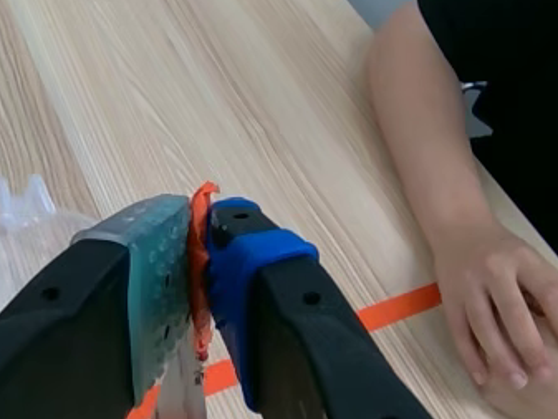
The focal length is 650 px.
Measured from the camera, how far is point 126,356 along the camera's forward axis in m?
0.10

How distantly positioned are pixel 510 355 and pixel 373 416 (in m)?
0.43

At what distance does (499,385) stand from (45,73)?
46.0 centimetres

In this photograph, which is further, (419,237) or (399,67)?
(399,67)

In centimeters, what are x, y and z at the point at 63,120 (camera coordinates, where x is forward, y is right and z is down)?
(55.2, -18.5, -7.7)

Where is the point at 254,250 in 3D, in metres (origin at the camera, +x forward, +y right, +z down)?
(0.103, -0.004, 0.007)

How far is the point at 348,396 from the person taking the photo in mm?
71

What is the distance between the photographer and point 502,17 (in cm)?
61.6

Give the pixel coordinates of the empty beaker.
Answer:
[4, 254]

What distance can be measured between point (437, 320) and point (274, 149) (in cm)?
21.0

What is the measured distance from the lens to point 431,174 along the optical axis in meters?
0.59

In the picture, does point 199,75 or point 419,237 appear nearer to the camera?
point 419,237

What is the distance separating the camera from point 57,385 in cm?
8.2

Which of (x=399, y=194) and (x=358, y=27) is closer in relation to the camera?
(x=399, y=194)

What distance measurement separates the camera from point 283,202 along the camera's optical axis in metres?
0.56

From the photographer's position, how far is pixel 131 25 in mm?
650

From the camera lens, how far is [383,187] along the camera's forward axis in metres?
0.61
